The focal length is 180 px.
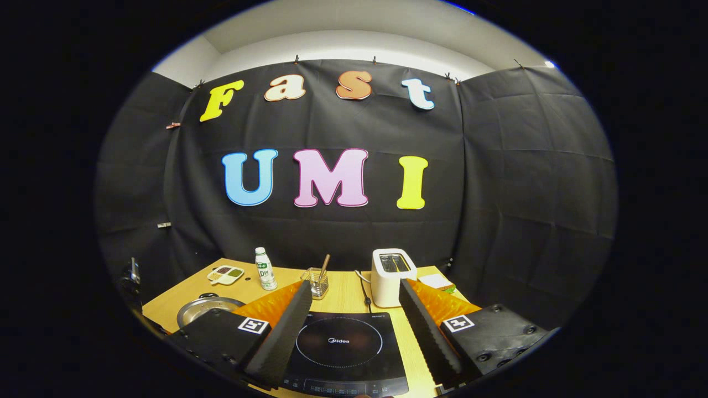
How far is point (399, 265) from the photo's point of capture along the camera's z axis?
0.543 m

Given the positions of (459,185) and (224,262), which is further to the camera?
(459,185)

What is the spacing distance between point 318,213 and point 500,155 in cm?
106.6

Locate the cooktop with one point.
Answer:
(343, 345)

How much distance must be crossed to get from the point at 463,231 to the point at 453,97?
103.8 centimetres

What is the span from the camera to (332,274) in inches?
30.19

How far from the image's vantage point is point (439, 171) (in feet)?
3.012

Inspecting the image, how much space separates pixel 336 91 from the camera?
0.811 metres

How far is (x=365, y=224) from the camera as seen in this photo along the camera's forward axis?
914 millimetres

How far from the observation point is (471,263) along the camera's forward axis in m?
0.854

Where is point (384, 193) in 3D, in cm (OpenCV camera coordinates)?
(15.1, -5.5, 90.2)

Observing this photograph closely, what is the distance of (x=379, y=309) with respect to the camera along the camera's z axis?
488 millimetres

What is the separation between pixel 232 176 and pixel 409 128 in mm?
996

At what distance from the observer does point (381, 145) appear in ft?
2.862

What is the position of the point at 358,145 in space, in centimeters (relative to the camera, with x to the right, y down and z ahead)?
(1.9, -33.3, 86.0)

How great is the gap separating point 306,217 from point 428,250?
2.398ft
